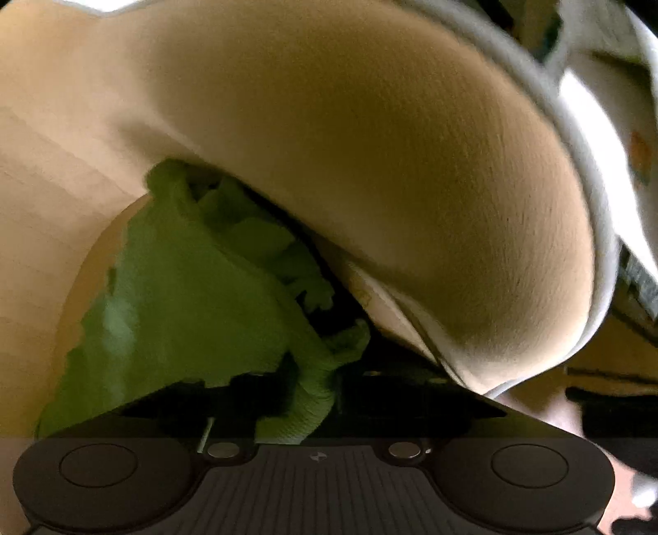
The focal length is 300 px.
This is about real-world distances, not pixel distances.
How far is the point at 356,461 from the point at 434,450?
17mm

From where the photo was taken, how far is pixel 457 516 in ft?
0.12

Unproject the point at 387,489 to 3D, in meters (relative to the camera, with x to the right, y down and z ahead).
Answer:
(0.013, 0.036, 0.046)

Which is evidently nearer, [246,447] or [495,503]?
[495,503]

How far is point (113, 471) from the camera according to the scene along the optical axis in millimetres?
44

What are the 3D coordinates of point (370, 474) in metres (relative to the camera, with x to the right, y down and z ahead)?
(0.011, 0.035, 0.051)

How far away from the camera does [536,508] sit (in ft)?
0.11

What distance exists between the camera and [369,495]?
46 mm

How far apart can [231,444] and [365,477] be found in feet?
0.10

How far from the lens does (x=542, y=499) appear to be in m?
0.04

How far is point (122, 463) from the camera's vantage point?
1.85 inches

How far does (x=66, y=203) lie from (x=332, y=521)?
360 mm

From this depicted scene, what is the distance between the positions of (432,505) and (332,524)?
0.057ft

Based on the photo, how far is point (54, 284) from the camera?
278mm

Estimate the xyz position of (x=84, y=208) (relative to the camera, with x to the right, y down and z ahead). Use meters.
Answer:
(-0.252, -0.090, 0.267)

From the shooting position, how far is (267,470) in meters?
0.05

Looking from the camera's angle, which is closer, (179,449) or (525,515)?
(525,515)

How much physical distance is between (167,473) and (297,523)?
2.7 centimetres

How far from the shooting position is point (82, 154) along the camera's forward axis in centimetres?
22.4
